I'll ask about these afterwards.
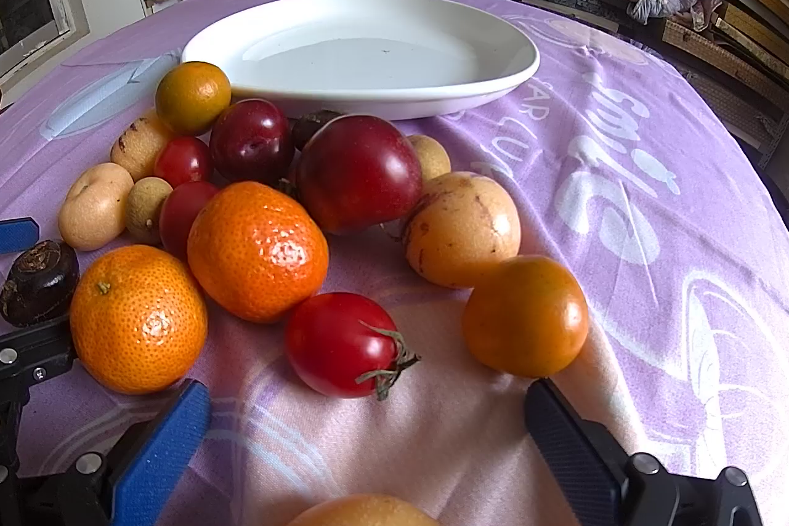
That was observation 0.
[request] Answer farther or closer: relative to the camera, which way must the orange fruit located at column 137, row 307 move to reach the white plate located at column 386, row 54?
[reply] farther
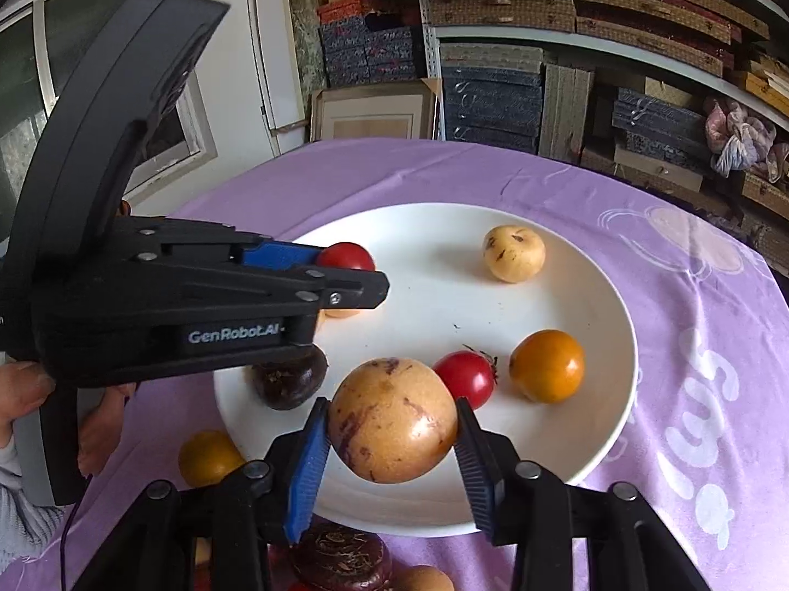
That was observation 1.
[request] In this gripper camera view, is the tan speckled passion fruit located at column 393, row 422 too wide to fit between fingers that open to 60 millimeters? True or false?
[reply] false
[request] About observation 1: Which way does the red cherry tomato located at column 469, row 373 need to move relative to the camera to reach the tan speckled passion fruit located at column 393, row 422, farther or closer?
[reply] closer
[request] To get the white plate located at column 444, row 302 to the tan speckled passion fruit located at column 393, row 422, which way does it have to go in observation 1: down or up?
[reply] down
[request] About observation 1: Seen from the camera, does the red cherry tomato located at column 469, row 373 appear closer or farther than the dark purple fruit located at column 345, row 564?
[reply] farther
